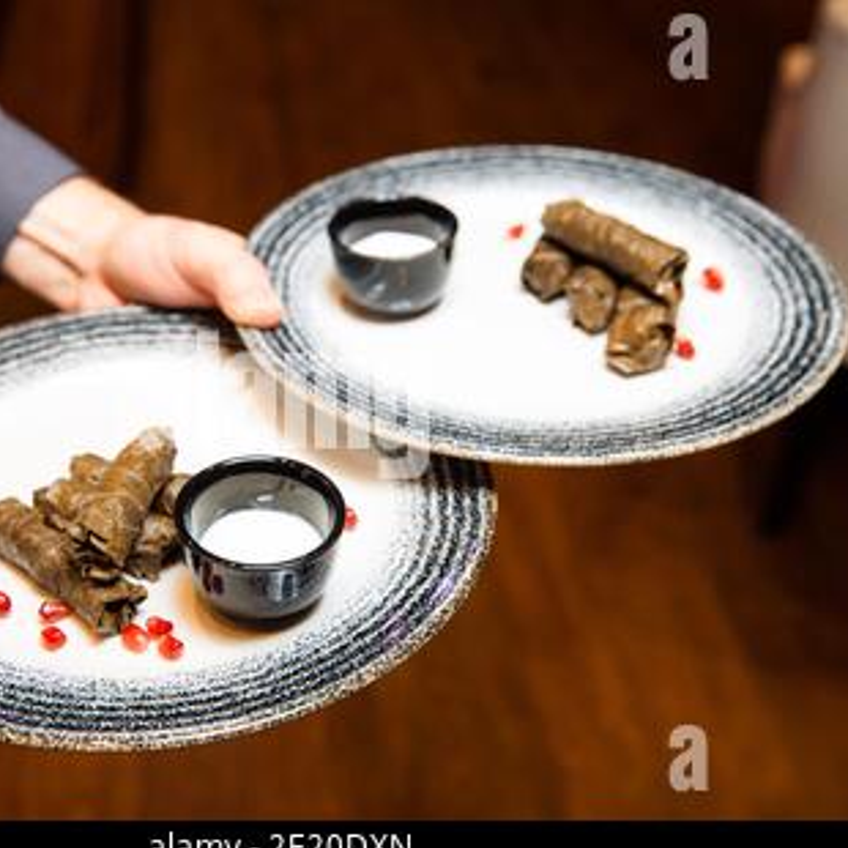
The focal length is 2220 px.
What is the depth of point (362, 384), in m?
0.95
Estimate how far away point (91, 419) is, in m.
0.97
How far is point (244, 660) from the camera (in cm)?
84.9
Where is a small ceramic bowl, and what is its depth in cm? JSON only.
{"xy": [261, 496], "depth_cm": 92.0}
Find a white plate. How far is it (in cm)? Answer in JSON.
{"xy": [28, 447], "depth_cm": 95.3}
